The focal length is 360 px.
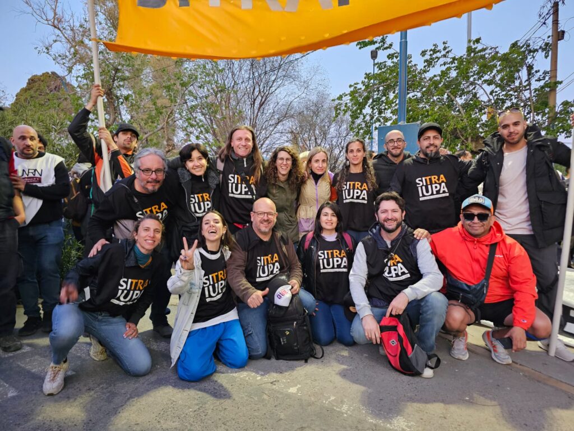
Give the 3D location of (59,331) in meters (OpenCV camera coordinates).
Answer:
(-1.81, 0.92, 2.86)

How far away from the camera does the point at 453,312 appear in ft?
10.8

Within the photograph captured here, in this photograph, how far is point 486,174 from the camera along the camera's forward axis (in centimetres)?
379

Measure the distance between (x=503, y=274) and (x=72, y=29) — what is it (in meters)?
14.6

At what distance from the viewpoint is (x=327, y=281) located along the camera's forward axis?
3865 millimetres

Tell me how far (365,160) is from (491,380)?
8.40 ft

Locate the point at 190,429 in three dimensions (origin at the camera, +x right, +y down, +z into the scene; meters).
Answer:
(-0.64, 1.41, 2.37)

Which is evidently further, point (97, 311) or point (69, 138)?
point (69, 138)

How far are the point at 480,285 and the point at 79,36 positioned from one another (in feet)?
47.6

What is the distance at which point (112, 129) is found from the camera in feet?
39.3

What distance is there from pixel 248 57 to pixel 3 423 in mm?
3578

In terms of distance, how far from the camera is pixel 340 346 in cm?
370

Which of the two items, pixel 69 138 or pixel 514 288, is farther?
pixel 69 138

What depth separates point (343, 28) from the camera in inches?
132

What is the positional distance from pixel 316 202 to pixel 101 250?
2.39 metres

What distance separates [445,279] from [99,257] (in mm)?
3193

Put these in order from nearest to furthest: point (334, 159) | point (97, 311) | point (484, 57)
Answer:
point (97, 311), point (484, 57), point (334, 159)

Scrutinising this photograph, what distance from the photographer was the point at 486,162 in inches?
149

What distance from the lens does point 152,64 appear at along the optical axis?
1612 centimetres

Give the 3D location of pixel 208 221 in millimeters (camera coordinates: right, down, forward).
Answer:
(-730, 55, 3326)

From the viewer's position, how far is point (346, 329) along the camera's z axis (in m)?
3.72

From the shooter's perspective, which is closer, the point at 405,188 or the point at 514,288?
the point at 514,288

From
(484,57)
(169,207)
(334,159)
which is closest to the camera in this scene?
(169,207)
